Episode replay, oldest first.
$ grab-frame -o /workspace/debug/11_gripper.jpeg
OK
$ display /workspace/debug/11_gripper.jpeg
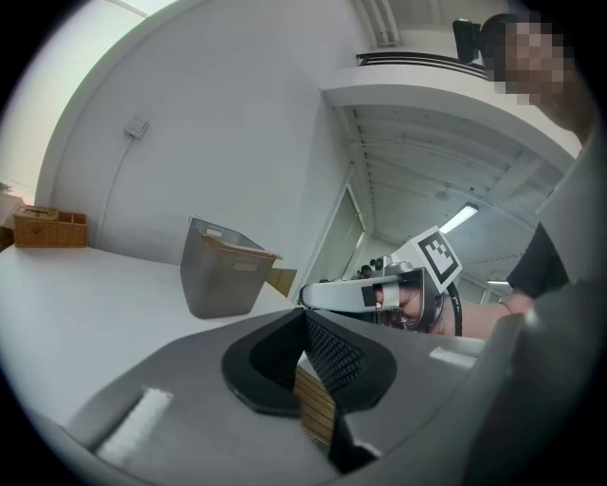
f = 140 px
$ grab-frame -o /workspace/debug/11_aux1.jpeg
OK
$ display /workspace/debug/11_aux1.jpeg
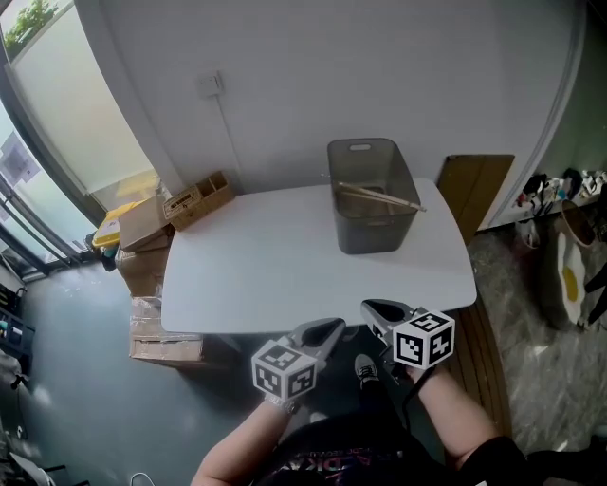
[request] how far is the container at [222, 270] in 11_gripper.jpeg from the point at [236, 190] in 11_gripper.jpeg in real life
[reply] about 62.4 cm
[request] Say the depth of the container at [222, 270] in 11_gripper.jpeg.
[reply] about 35.2 cm
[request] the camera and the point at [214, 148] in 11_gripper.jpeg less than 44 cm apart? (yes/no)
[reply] no
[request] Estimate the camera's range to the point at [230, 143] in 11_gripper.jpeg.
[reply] about 64.7 cm
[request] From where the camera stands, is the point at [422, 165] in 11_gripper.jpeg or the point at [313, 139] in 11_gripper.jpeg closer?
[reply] the point at [313, 139] in 11_gripper.jpeg
